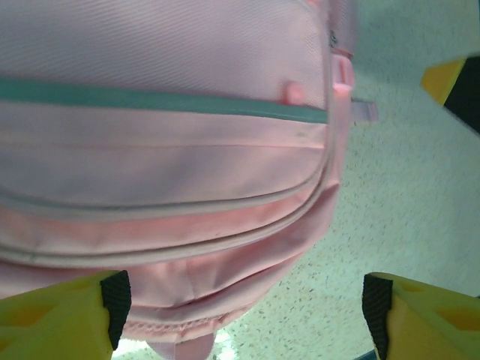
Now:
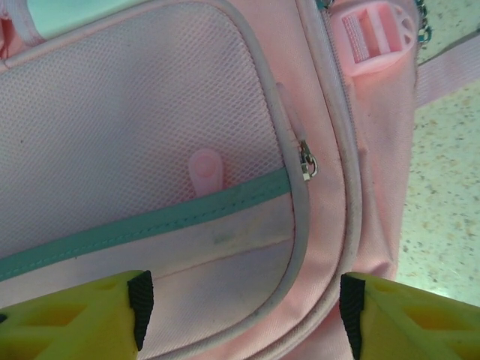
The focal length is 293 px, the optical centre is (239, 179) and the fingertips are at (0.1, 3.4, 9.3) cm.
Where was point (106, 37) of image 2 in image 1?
out of view
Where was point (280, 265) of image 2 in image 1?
[316, 160]
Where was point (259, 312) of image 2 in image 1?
[294, 189]
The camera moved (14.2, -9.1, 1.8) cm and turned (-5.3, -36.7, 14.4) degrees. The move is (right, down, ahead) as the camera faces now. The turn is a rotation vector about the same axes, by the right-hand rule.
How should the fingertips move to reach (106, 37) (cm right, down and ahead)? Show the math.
Same point in image 1: out of view, so can't triangulate
Estimated depth: about 12.7 cm
Right of the camera = (x - centre x) * depth / focal length = (106 - 239) * 12.7 / 293 = -5.8 cm
Down from the camera = (y - centre y) * depth / focal length = (37 - 179) * 12.7 / 293 = -6.2 cm
Offset = (right, down, depth) - fingertips = (-5.8, -6.2, 12.7) - (0.1, 3.4, 9.3) = (-5.9, -9.6, 3.4) cm
If I closed now, would that point be between the fingertips? no
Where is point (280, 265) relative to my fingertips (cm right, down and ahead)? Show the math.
Same point in image 1: (316, 160)
Lens distortion: small
With the camera's turn undone = (316, 160) rotated by (5.3, 36.7, -14.4) degrees = (589, 52)
Shift in x = 589 - 280 = 309 px
Pixels from centre = 589 - 239 = 350 px
Depth = (focal length * move right - pixels from centre * move ahead) / shift = (293 * 14.2 - 350 * 1.8) / 309 = (4160.6 - 630) / 309 = 3530.6 / 309 = 11.4 cm
Right of the camera = (x - centre x) * depth / focal length = (280 - 239) * 11.4 / 293 = 1.6 cm
Down from the camera = (y - centre y) * depth / focal length = (265 - 179) * 11.4 / 293 = 3.3 cm
Offset = (right, down, depth) - fingertips = (1.6, 3.3, 11.4) - (0.1, 3.4, 9.3) = (1.5, -0.1, 2.1) cm
If I closed now, would that point be between the fingertips? no
